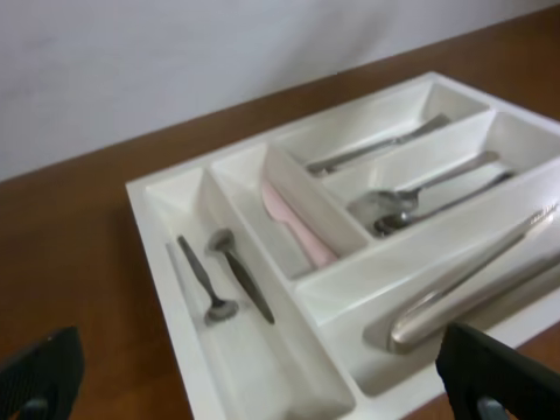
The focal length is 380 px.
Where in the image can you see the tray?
[163, 235]

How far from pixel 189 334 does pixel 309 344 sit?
3.38 inches

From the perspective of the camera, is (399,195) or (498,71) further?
(498,71)

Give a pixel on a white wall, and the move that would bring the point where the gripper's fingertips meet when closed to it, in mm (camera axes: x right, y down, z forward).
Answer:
(124, 70), offset (-224, -239, 451)

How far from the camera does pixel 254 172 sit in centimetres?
46.6

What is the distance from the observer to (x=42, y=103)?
52.5 centimetres

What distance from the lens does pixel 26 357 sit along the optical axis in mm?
72

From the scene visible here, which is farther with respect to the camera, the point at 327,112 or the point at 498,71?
the point at 498,71

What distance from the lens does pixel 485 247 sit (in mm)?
358

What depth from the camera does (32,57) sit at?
0.49m

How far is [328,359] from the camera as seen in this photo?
0.25m

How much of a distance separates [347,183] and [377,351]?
176mm

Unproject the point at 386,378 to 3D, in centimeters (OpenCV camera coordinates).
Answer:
(7.8, 12.3, 27.8)

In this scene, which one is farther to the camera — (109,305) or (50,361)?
(109,305)

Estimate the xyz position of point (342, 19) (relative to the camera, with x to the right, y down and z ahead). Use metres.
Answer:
(0.104, -0.321, 0.640)

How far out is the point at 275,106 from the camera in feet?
2.05

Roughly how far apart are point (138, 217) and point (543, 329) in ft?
1.13

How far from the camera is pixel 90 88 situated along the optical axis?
54.0 centimetres

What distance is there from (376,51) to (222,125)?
32.8 centimetres
